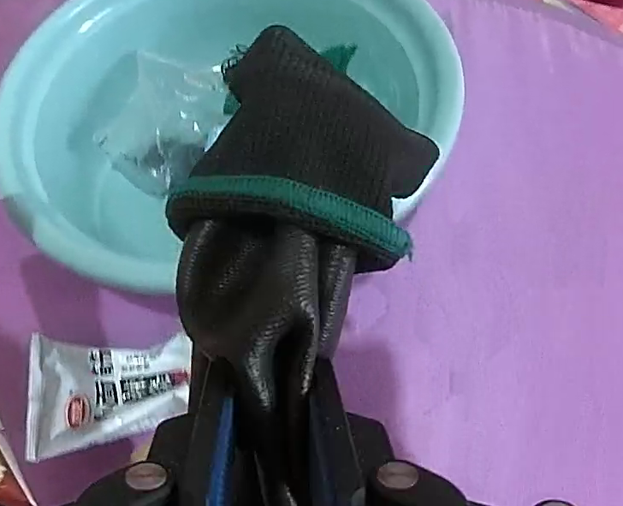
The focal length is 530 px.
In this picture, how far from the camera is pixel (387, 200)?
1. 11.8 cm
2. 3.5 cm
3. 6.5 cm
1
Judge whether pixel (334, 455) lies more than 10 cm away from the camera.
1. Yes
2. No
2
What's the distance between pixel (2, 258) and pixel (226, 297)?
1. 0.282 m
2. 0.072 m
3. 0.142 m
1
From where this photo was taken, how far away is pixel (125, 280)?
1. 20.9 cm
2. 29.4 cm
1
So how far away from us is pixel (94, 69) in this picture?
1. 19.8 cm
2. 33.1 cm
2
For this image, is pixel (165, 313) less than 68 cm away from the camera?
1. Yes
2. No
1
